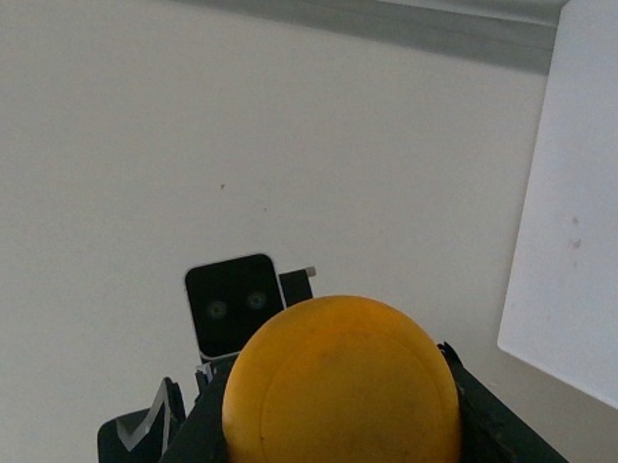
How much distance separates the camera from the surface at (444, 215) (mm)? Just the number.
778

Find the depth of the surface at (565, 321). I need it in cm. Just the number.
60.6

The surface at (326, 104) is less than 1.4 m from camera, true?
Yes

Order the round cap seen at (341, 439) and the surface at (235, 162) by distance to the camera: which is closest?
round cap seen at (341, 439)

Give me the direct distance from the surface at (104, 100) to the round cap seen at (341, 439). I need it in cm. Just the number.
77.2

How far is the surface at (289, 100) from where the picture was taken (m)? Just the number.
0.770

